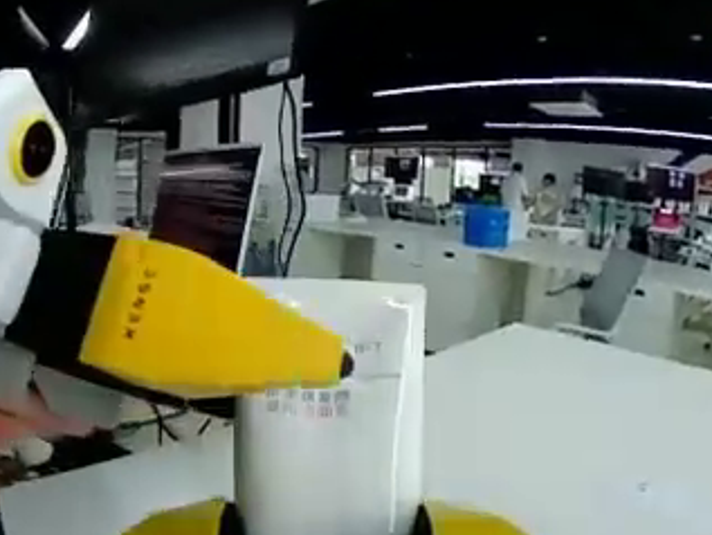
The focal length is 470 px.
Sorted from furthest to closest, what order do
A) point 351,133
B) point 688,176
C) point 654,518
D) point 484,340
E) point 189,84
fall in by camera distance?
point 351,133
point 688,176
point 484,340
point 189,84
point 654,518

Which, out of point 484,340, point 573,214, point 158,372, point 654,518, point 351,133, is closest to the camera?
point 158,372

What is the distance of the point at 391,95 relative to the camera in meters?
5.635

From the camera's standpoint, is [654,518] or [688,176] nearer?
[654,518]

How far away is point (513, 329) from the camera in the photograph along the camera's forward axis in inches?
44.55

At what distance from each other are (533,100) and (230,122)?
5544mm

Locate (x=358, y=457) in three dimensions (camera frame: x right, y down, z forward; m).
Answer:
(0.001, 0.040, 0.094)

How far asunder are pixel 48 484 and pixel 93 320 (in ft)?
1.656

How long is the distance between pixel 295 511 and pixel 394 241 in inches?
122.50

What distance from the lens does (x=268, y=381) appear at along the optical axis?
86mm

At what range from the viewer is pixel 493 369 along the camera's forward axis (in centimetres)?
85.6

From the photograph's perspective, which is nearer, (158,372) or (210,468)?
(158,372)

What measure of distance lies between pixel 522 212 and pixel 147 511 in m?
3.141

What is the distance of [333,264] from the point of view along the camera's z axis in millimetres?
3972

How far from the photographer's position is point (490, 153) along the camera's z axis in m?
5.588

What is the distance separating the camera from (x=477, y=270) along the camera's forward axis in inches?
107.13

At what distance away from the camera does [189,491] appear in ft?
1.482

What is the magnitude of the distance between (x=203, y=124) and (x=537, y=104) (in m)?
3.936

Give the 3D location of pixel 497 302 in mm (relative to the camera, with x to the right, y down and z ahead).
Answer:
(900, 213, 2910)

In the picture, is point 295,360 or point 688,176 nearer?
point 295,360

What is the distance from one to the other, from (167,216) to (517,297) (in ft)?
8.895

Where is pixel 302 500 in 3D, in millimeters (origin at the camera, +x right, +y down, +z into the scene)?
(-11, 49, 90)

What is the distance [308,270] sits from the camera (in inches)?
153.65
